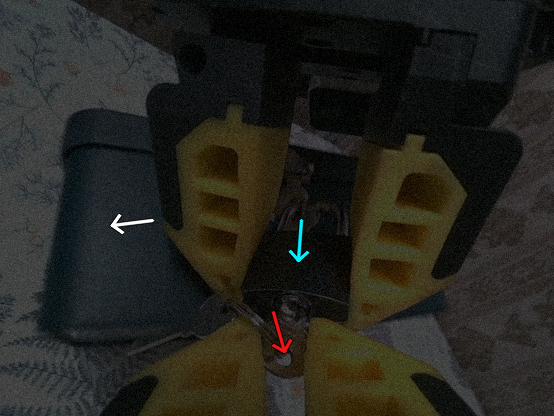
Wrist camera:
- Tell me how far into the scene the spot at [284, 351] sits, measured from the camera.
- Approx. 0.087 meters.
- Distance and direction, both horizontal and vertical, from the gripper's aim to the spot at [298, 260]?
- 0.005 meters right, 0.017 meters up.
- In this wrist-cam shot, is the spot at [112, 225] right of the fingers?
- Nope.
